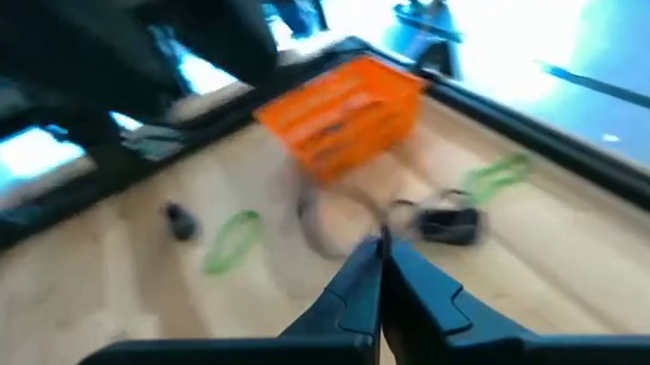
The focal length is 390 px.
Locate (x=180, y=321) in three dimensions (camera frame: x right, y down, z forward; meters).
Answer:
(-0.120, 0.116, 0.326)

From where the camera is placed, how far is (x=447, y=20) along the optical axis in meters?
2.639

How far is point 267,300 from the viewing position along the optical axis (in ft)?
1.035

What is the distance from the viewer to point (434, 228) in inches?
11.78

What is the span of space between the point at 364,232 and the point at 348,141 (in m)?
0.094

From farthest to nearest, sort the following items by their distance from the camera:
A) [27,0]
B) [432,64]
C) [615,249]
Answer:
[432,64] > [615,249] > [27,0]

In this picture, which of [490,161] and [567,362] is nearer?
[567,362]

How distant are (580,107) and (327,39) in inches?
58.64

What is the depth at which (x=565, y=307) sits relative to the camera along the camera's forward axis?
0.778ft

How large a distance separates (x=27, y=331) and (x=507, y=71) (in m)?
2.166

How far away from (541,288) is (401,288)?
8.77 inches

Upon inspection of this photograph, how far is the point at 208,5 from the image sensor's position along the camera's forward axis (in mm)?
102

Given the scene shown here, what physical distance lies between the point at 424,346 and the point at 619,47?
95.19 inches

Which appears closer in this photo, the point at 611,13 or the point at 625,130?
the point at 625,130

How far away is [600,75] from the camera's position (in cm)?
173.9

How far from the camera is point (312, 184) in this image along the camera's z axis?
40.5 cm

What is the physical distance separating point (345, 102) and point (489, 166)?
0.194m

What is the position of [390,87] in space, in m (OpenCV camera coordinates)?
(0.075, -0.108, 0.436)

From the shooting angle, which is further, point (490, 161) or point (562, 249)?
point (490, 161)

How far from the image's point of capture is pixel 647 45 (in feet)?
5.899

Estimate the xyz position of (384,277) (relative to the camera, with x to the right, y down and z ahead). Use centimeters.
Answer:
(1.3, 2.1, 8.2)

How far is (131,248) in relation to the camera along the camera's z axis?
418 millimetres

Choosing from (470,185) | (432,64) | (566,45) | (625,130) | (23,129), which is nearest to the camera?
(470,185)
